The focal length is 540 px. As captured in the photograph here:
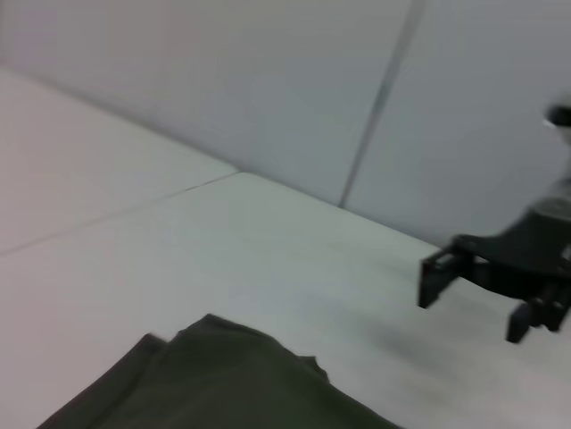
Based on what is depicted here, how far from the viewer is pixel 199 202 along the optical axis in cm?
72.6

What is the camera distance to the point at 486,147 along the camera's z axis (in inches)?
30.06

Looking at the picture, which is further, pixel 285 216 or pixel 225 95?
pixel 225 95

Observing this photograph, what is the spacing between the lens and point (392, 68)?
785 millimetres

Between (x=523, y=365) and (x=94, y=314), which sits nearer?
(x=94, y=314)

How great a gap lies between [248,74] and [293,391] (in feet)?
1.928

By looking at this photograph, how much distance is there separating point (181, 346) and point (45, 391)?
0.106 meters

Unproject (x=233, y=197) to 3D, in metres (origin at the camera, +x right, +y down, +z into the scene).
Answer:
(-0.067, -0.030, 0.779)

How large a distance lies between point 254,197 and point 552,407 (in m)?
0.462

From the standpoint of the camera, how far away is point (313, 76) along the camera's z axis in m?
0.833

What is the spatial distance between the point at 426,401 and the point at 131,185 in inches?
17.81

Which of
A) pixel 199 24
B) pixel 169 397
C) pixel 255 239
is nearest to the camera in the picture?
pixel 169 397

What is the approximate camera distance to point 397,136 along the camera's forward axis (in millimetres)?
806

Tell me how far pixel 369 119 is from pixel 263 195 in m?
0.196

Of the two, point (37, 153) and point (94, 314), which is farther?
point (37, 153)

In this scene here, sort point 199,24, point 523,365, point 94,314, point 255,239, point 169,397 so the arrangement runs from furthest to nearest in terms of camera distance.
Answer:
point 199,24 > point 255,239 > point 523,365 > point 94,314 > point 169,397

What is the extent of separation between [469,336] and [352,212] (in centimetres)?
32.4

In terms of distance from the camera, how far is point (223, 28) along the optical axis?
870mm

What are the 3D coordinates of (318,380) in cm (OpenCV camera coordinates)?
(3.1, 12.9, 43.2)

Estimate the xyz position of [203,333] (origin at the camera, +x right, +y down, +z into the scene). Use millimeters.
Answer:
(-63, 96, 453)

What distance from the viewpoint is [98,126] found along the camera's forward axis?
89.7 centimetres

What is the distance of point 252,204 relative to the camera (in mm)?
774

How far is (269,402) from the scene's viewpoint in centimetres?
39.8
